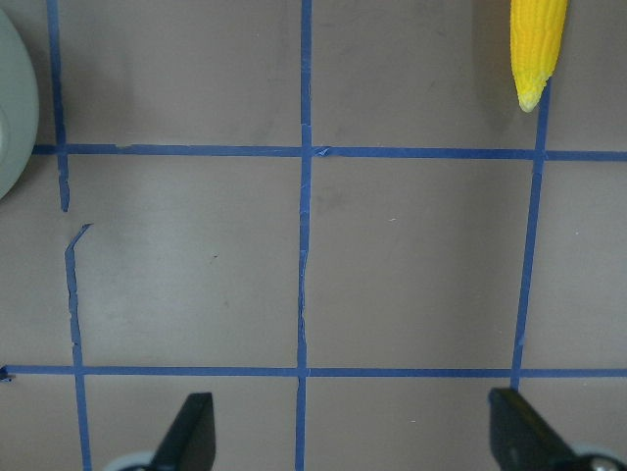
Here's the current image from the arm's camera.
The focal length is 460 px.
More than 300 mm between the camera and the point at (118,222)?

yes

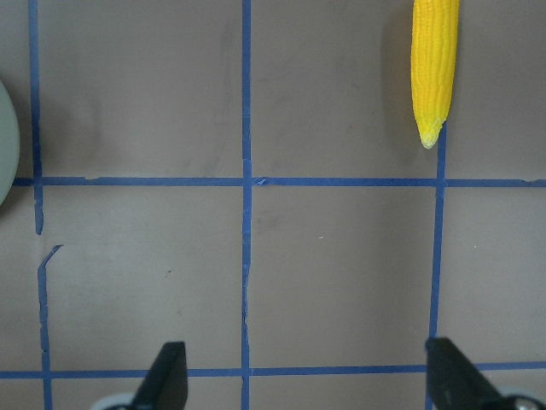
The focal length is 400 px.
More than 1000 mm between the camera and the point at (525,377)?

no

